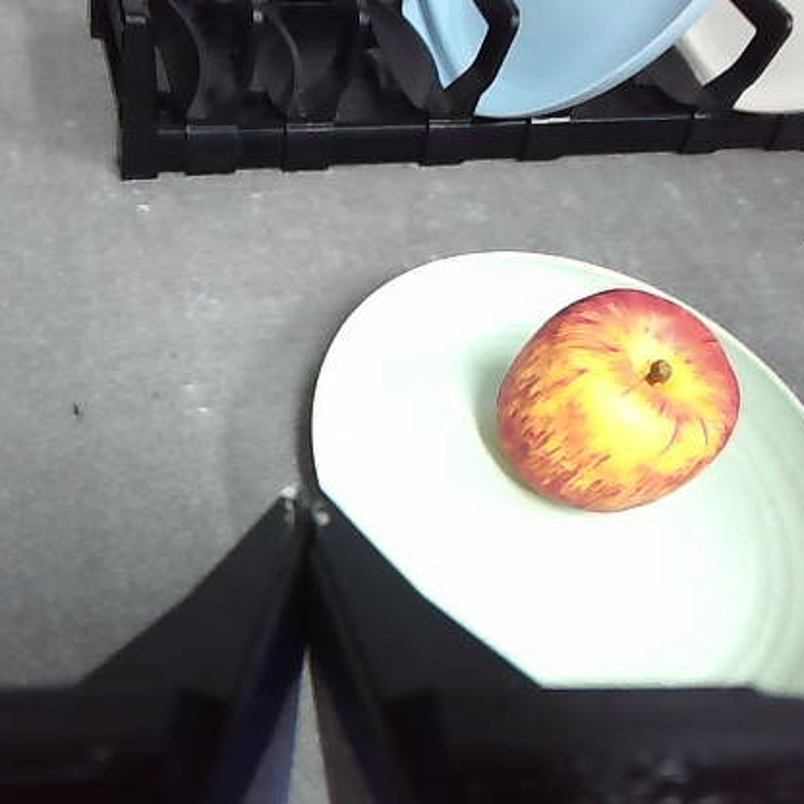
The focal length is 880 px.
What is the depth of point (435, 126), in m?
0.422
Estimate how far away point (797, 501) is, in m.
0.327
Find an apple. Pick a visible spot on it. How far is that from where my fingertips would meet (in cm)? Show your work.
Where the fingertips would meet: pixel (304, 519), depth ≈ 13.3 cm
Apple: pixel (619, 399), depth ≈ 28.2 cm
Forward = object depth − fingertip depth = 28.2 − 13.3 = 14.9 cm
Right of the fingertips ≈ 10.1 cm
Down from the fingertips ≈ -0.9 cm
Straight-line distance = √(forward² + right² + down²) = √(14.9² + 10.1² + (-0.9)²) = 18.0 cm
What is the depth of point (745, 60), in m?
0.462
